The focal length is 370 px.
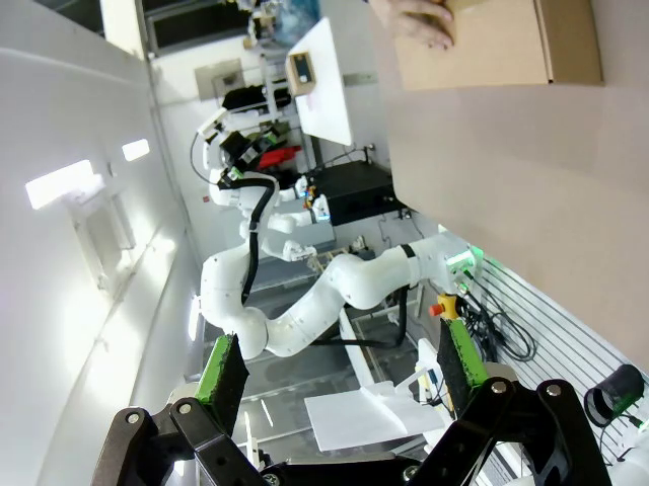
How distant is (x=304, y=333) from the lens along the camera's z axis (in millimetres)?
994

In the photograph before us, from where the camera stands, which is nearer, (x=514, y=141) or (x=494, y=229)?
(x=514, y=141)

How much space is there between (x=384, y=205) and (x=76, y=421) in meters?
2.537

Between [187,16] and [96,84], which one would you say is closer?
[96,84]

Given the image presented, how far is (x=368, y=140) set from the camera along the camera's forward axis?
3418 mm

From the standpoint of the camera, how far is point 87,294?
216.6cm

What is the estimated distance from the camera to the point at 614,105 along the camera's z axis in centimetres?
30.6

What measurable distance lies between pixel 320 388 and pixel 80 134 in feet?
10.928

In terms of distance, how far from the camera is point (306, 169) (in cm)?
581.6

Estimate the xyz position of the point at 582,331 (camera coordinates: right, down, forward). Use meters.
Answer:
(0.520, 0.160, 0.606)

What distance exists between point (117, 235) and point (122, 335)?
96.4 cm

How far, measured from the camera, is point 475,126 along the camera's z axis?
0.609m

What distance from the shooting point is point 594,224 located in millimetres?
394

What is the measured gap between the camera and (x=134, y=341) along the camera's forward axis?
8.780 ft

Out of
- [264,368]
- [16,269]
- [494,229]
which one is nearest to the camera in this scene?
[494,229]

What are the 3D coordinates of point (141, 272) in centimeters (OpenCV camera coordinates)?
(-174.7, 19.6, 325.5)

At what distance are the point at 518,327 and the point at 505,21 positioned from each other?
2.433ft

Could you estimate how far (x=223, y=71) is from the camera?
5.707 metres

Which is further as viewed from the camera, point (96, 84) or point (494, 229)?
point (96, 84)

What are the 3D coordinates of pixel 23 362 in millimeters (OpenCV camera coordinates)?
(-1455, 537, 1308)

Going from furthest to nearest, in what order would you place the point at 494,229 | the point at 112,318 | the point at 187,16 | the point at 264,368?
the point at 187,16 > the point at 264,368 > the point at 112,318 > the point at 494,229

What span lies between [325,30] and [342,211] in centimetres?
141.8

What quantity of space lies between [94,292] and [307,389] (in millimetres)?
2298
